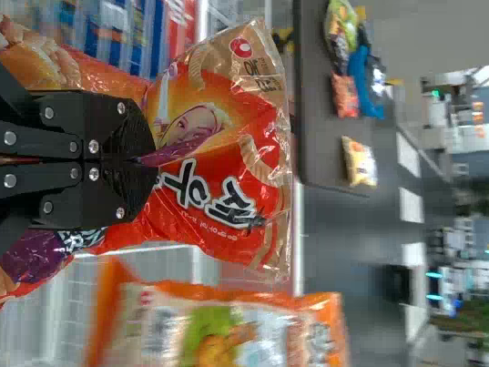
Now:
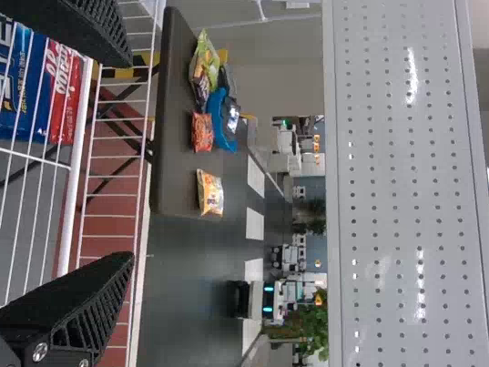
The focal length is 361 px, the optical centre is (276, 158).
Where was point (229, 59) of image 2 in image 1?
[367, 15]
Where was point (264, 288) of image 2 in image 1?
[427, 274]
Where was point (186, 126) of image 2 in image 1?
[326, 89]
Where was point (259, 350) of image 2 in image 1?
[427, 340]
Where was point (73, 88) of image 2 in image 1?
[190, 17]
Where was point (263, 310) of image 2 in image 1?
[428, 298]
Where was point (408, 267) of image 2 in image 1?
out of view
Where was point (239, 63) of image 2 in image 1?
[379, 17]
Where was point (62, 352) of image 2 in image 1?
on the gripper
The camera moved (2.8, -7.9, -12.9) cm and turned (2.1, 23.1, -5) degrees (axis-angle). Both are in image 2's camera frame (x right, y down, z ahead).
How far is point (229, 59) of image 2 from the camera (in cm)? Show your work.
Match in image 1: (367, 15)
Lens distortion: small
Corrected for the turn = (367, 15) rotated by (-2.1, -23.1, 5) degrees = (230, 35)
Parallax in y = 35 - 59 = -24 px
Pixels from centre = 35 - 158 = -123 px
Depth = (focal length · move down - pixels from centre · move ahead) / parallax = (361 · (-7.9) - (-123) · (-12.9)) / (-24) = (-2851.9 - 1586.7) / (-24) = -4438.6 / (-24) = 184.9 cm
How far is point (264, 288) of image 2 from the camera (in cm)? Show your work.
Match in image 1: (427, 274)
Lens distortion: small
Corrected for the turn = (427, 274) rotated by (-2.1, -23.1, 5) degrees = (264, 286)
Parallax in y = 286 - 288 = -2 px, too small to triangulate
Depth by eye ≈ 486.3 cm
